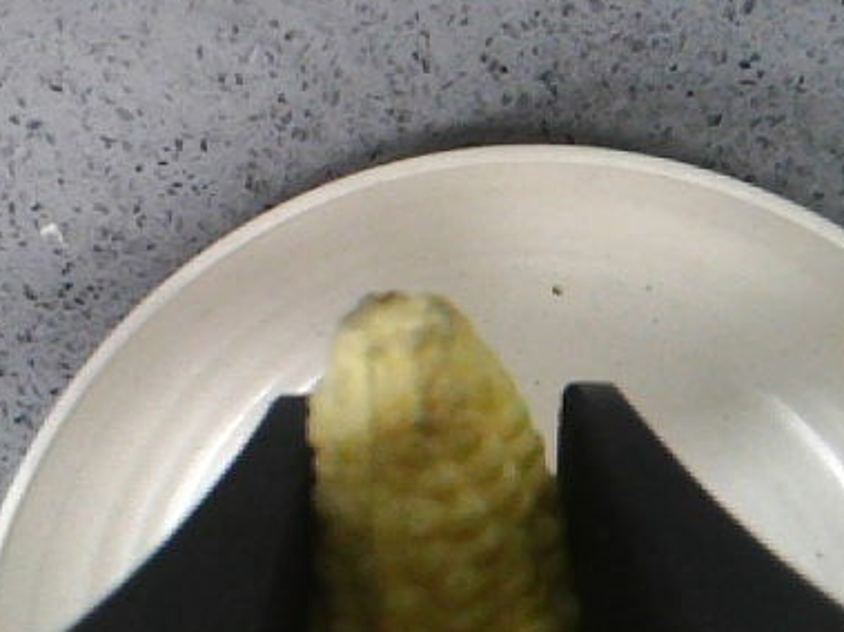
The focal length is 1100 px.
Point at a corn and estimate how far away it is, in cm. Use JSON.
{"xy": [446, 606], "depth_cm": 10.1}
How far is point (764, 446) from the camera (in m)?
0.21
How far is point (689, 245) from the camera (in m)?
0.20
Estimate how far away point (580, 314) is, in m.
0.21
